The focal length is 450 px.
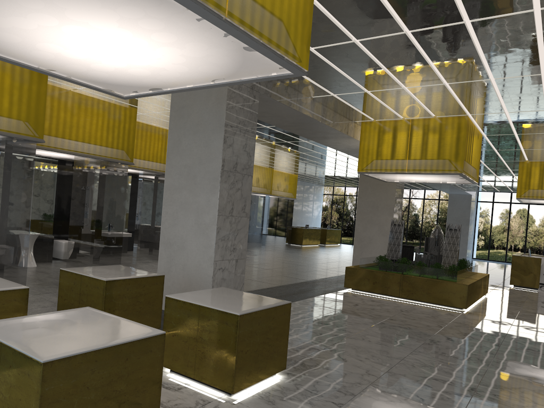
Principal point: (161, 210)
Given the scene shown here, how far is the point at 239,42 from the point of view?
14.7 feet

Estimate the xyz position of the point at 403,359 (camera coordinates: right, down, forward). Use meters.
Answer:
(4.45, 2.75, 8.37)

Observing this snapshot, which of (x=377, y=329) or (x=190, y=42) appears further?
(x=377, y=329)

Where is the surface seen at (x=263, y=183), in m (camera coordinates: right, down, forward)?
(7.44, -2.00, 33.21)

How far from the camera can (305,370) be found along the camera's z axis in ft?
24.1

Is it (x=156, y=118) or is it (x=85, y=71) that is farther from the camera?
(x=156, y=118)

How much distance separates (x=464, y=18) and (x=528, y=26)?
104 centimetres

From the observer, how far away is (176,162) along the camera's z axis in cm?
1072

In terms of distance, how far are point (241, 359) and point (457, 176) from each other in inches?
480

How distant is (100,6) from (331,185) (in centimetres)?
4588

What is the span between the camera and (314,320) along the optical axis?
10967 mm

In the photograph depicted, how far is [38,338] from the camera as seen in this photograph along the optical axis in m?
4.24

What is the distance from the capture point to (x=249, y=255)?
26.2 metres

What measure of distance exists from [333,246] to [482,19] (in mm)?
35437

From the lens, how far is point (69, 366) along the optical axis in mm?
3865

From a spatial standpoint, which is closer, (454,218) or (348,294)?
(348,294)

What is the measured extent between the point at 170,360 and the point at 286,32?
15.2 feet

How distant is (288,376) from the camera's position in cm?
703

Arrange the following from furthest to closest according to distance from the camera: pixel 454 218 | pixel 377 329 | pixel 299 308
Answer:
pixel 454 218 > pixel 299 308 > pixel 377 329

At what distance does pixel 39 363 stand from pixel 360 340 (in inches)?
310

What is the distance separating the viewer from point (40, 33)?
4660 millimetres

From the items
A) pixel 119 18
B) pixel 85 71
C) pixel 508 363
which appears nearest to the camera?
pixel 119 18

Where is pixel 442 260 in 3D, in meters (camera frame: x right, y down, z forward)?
(10.02, 1.76, 16.21)
